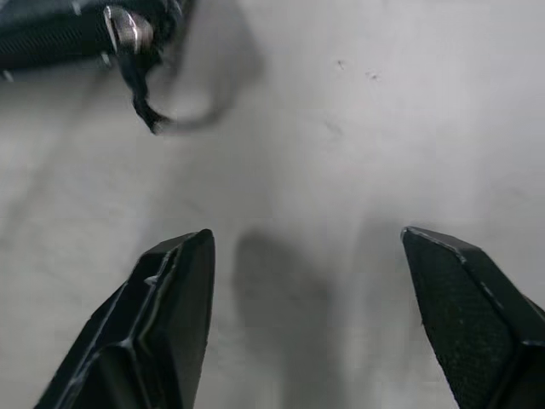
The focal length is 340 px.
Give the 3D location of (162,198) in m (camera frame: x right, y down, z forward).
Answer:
(-0.039, -0.003, 0.121)

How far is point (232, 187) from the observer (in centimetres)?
12.0

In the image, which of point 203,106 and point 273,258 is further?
point 203,106

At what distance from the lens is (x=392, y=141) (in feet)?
0.384

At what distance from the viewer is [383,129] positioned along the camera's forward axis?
0.119m

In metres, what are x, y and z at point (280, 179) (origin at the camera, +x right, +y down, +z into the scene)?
(0.004, -0.009, 0.118)

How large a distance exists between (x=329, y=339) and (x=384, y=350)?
1.5cm

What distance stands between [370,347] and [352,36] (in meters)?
0.120

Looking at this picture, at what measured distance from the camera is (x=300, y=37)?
0.474ft

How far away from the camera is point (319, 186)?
115 mm

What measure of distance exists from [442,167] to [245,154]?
0.068 meters

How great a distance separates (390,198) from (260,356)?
63 mm

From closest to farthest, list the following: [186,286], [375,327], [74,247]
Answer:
[186,286]
[375,327]
[74,247]

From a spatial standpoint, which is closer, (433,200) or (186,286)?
(186,286)

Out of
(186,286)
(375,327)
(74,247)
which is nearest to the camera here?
(186,286)

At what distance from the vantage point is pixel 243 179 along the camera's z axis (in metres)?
0.120

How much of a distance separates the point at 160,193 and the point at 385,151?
8.1 cm

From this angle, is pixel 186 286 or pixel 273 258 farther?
pixel 273 258

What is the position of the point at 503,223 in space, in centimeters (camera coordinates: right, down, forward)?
(7.0, 0.5, 9.9)

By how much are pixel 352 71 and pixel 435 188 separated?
2.28 inches

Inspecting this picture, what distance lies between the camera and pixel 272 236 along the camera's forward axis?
0.363ft

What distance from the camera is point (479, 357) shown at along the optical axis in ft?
0.207

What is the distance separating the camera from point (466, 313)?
0.222ft
